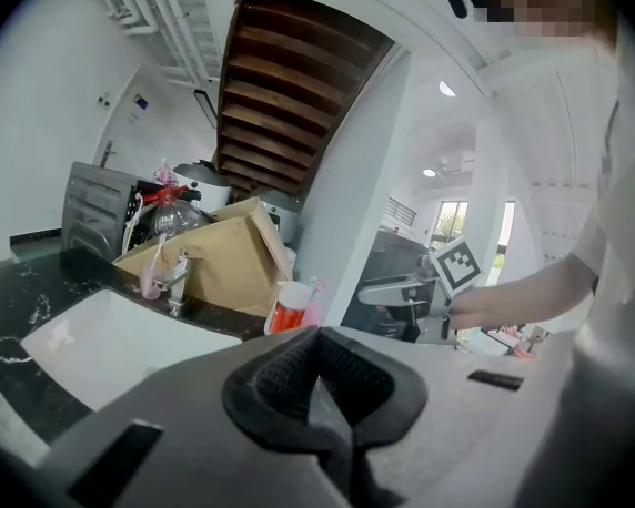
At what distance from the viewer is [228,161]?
2156 millimetres

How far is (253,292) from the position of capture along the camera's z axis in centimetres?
50.2

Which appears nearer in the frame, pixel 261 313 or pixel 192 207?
pixel 261 313

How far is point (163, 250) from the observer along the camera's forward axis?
406 mm

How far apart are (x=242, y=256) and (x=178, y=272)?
179 millimetres

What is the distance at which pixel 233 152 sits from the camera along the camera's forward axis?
1963 mm

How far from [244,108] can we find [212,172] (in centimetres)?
97.4

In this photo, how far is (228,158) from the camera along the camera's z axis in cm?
213.1

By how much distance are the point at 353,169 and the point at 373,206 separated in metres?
0.518

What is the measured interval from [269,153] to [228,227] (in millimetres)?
2112

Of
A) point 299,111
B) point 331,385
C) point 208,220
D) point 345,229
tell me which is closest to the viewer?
point 331,385

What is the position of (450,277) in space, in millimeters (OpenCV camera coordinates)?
(178, 34, 189)

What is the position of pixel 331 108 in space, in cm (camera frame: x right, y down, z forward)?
(13.8, -149.0, 135.8)

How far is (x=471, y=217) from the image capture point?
98.7 centimetres

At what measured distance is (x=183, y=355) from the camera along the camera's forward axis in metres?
0.364

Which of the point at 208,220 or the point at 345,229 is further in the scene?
the point at 345,229

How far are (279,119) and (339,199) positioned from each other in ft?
4.263

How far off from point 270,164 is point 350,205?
1.702m

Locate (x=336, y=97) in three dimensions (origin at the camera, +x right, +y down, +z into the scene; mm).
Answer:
(184, -1511, 1225)

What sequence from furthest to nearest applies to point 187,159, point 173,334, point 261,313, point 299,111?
point 187,159, point 299,111, point 261,313, point 173,334

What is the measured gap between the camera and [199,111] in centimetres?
222.8

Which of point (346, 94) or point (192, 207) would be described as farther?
point (346, 94)

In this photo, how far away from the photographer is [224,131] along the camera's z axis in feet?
5.402
